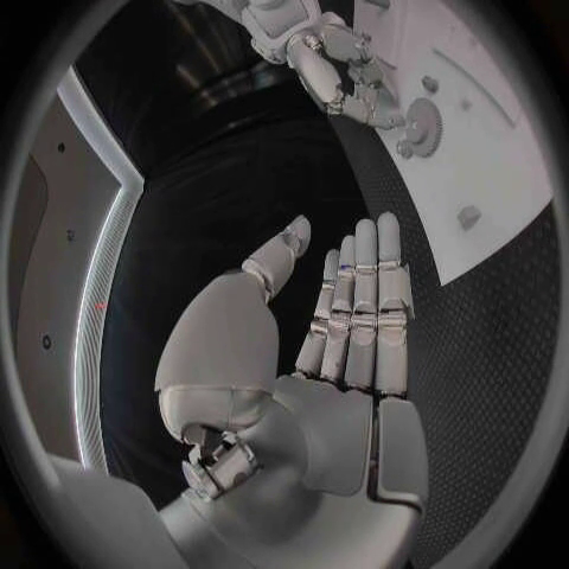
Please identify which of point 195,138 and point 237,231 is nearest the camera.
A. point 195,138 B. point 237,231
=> B
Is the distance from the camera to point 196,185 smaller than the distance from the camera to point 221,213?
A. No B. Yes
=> A
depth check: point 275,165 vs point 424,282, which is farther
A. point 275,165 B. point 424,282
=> A
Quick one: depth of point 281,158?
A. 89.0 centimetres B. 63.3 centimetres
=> A
